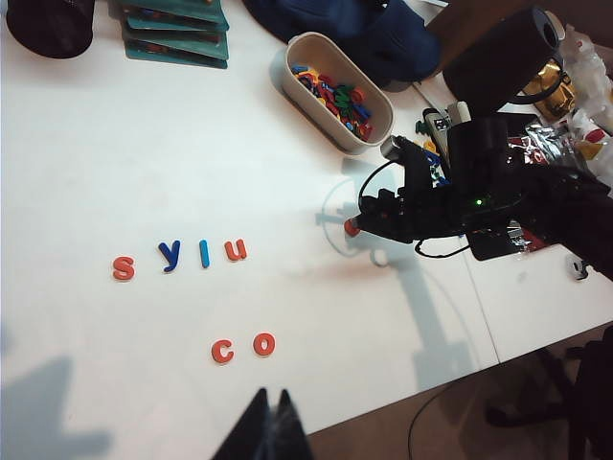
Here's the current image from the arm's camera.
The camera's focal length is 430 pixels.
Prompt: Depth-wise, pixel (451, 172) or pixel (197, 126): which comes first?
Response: pixel (451, 172)

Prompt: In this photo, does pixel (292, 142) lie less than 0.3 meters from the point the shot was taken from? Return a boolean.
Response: False

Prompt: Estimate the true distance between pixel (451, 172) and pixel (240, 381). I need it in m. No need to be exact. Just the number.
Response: 0.32

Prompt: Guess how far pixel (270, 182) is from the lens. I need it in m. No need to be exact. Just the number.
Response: 0.57

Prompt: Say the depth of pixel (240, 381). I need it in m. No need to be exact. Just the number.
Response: 0.47

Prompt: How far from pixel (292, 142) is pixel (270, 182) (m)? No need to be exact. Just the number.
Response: 0.08

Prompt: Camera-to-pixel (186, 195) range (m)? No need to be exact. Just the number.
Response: 0.51

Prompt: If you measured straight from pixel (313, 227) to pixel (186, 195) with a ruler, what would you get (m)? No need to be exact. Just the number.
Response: 0.17

